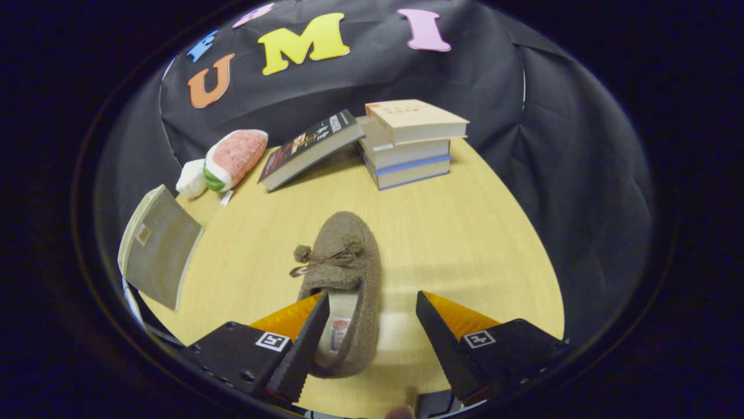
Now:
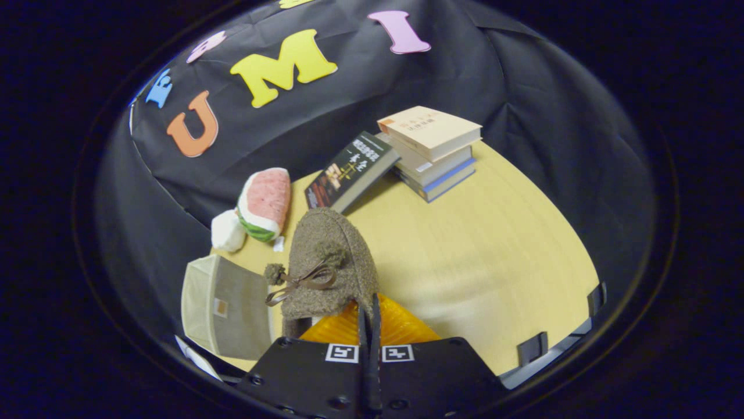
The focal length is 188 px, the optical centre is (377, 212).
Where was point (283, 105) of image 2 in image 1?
[288, 76]
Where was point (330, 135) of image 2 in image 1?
[320, 112]
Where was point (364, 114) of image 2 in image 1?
[361, 100]
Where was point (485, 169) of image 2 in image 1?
[463, 174]
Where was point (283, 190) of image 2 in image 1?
[253, 150]
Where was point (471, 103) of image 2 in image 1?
[479, 115]
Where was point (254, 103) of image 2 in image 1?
[265, 71]
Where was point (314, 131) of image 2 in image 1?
[308, 106]
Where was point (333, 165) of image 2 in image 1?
[303, 134]
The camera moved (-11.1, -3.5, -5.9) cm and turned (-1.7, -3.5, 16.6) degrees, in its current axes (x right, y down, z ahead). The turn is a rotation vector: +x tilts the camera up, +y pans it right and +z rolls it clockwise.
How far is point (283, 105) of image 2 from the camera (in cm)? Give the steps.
Match in image 1: (288, 76)
Lens distortion: too large to triangulate
Depth ≈ 51.4 cm
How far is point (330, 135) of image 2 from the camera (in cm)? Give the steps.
Match in image 1: (320, 112)
Lens distortion: too large to triangulate
Depth ≈ 65.0 cm
